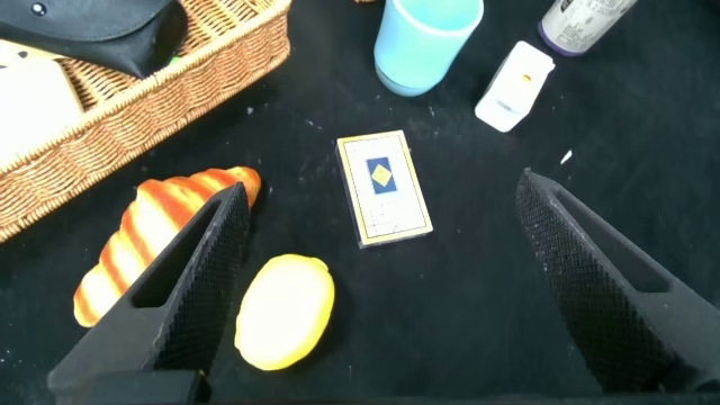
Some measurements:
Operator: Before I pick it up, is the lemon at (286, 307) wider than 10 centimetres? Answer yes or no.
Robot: No
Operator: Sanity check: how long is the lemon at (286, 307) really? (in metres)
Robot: 0.08 metres
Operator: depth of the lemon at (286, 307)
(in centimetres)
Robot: 23 centimetres
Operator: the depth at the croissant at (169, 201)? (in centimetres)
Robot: 25 centimetres
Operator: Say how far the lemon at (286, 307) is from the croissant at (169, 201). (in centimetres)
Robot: 11 centimetres
